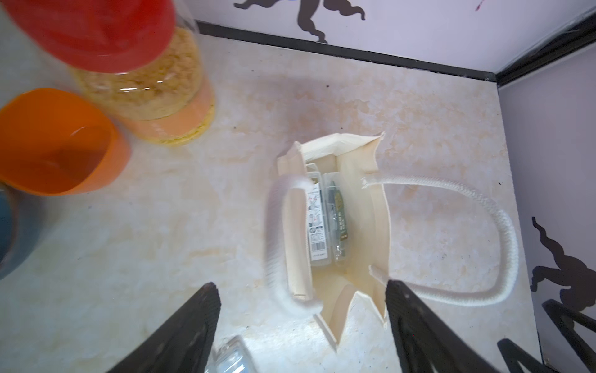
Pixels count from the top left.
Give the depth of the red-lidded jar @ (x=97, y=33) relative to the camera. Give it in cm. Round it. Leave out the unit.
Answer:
15
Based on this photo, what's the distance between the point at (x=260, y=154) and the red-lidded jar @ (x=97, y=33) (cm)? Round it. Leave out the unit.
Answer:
24
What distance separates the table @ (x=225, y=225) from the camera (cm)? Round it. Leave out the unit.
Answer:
34
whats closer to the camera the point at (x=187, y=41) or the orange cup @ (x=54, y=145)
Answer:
point at (x=187, y=41)
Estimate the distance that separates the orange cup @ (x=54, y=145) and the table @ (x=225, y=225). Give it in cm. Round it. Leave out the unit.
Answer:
25
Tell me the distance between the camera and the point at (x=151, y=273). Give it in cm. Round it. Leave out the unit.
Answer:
31
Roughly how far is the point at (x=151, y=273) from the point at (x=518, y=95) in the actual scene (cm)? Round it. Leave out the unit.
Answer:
96
